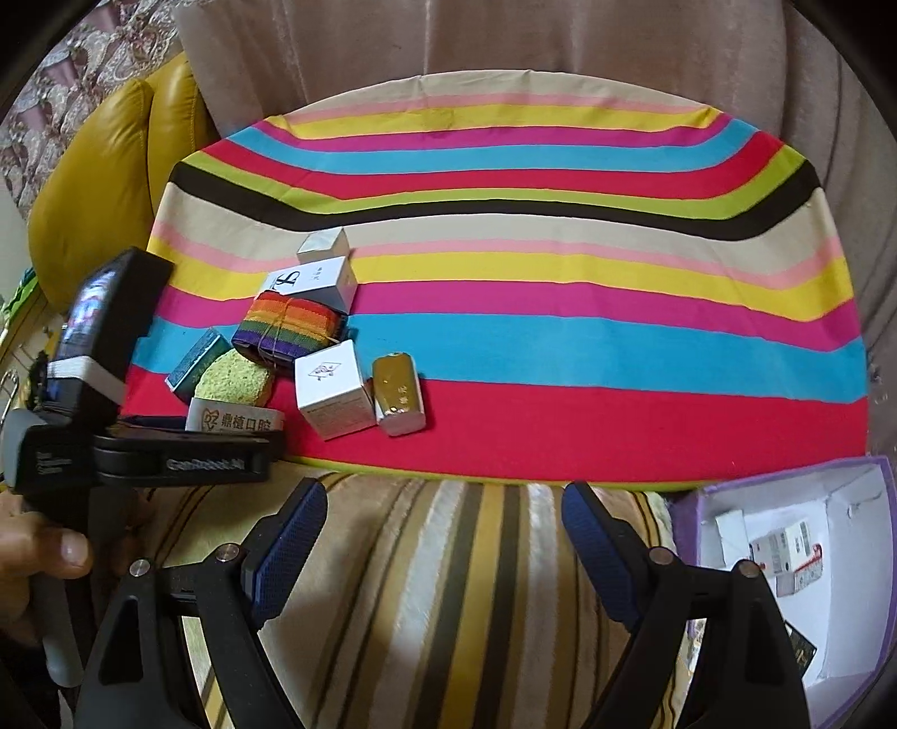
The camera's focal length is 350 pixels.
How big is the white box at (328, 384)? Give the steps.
Actual size ~ 5.4 cm
Edge pixels: (318, 351), (343, 434)
Size in pixels = sqrt((343 - 318)**2 + (434 - 351)**2) = 87 px
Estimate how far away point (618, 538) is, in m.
0.075
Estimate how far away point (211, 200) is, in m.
0.341
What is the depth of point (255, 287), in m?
0.346
